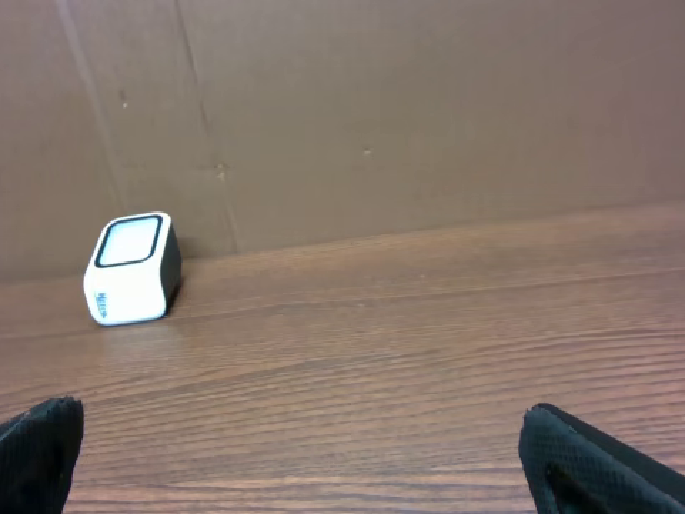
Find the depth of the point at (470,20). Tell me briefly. Depth: 0.533 m.
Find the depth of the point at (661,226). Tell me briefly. Depth: 0.561 m.
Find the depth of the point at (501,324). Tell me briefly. Depth: 0.426 m.
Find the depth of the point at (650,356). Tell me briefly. Depth: 0.371 m.
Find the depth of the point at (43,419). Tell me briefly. Depth: 0.079 m.
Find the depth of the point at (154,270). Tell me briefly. Depth: 0.489 m.
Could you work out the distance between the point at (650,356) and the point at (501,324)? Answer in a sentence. It comes to 0.108 m.
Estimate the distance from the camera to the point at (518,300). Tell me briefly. Somewhere near 0.459 m.
